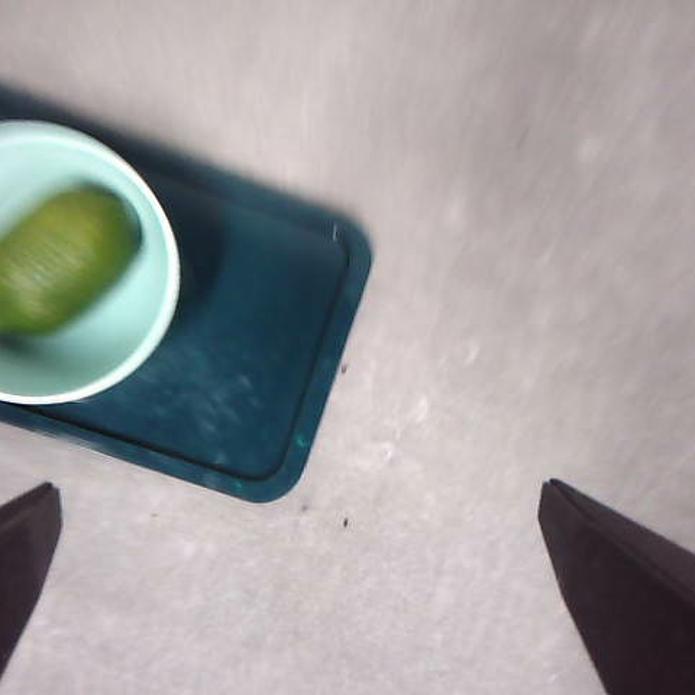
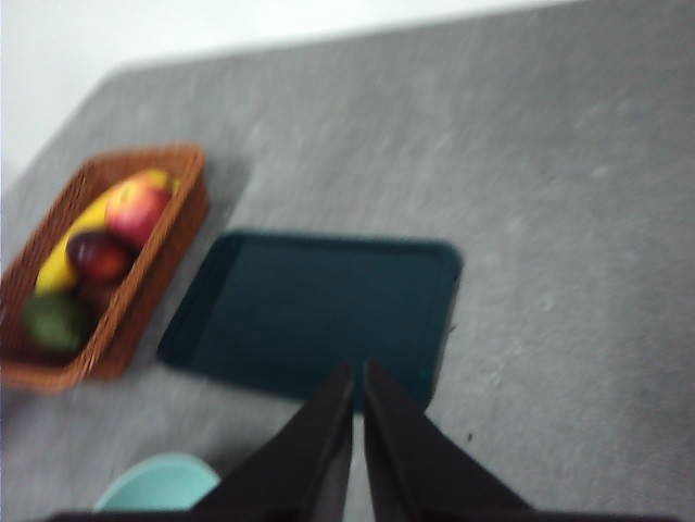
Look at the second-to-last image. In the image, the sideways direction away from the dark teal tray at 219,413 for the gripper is right.
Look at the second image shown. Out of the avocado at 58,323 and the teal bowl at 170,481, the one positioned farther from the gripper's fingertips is the avocado.
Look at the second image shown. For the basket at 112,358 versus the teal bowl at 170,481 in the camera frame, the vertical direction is up.
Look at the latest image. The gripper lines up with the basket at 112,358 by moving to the left.
